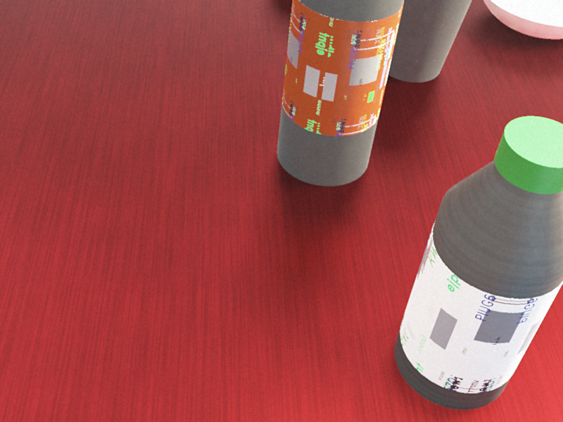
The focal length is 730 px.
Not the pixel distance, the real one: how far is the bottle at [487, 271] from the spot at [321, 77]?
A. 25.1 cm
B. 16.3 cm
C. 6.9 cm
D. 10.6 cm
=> B
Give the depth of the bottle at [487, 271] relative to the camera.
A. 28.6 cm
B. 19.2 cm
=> A
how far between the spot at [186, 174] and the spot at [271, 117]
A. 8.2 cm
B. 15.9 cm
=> A
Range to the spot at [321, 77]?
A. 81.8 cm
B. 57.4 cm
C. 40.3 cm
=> C
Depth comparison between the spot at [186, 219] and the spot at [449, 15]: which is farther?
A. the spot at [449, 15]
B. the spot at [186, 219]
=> A
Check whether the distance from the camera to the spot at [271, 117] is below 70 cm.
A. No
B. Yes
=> B
